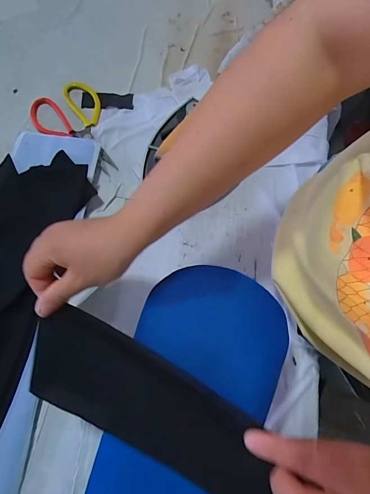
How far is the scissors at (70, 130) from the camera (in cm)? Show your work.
Edge pixels: (42, 97), (118, 170)
Physical size across the line of sight ≈ 16.3 cm
Apparent size = √((118 − 42)² + (170 − 97)²) = 105 px
Focal length ≈ 320 px
Depth = focal length × physical size / apparent size = 320 × 16.3 / 105 = 49.7 cm
